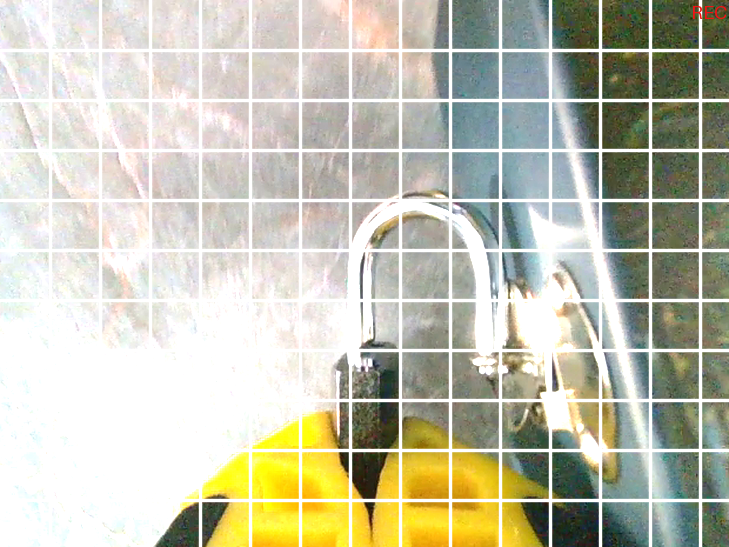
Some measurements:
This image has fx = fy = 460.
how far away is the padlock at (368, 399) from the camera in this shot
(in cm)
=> 7.9
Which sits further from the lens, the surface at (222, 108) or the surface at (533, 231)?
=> surface at (222, 108)
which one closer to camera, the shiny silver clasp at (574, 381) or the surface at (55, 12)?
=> shiny silver clasp at (574, 381)
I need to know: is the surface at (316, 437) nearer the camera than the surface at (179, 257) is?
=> yes
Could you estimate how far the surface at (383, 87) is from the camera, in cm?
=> 13.2
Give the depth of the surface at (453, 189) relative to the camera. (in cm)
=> 12.6
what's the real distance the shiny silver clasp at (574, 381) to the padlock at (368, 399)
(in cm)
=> 3.4
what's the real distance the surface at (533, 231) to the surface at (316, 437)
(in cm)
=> 5.1
